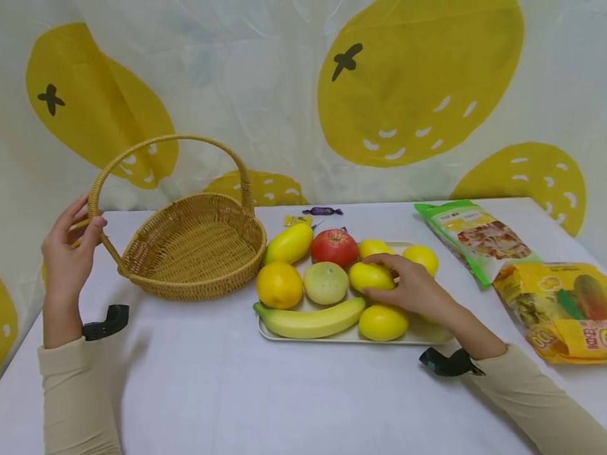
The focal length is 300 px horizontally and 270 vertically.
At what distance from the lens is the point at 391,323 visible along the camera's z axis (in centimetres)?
45.2

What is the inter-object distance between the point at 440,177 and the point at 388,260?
335 mm

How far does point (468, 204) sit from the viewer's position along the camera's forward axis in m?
0.67

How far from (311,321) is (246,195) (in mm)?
262

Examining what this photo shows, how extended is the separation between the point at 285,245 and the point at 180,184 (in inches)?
11.64

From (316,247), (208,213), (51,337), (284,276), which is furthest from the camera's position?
(208,213)

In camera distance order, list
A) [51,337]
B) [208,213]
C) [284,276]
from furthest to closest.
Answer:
1. [208,213]
2. [284,276]
3. [51,337]

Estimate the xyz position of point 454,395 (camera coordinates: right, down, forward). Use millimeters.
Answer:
(195, 244, 418)

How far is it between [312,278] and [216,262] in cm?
20.7

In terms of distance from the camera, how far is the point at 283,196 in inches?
26.92

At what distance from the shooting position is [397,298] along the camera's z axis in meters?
0.43

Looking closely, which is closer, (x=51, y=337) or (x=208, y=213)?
(x=51, y=337)

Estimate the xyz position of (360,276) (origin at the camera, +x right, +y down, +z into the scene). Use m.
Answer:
(0.090, 0.089, 0.495)

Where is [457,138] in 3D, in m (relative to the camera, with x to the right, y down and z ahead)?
(0.295, -0.191, 0.621)

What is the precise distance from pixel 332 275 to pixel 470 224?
0.31m

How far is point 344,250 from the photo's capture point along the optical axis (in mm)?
522

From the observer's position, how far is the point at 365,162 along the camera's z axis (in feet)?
2.10

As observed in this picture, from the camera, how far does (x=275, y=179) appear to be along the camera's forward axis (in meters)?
0.64

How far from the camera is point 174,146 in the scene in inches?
21.80

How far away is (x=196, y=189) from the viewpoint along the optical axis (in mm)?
641

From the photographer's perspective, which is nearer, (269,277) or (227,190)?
(269,277)

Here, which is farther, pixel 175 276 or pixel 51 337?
pixel 175 276

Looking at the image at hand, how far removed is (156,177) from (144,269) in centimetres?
22.3
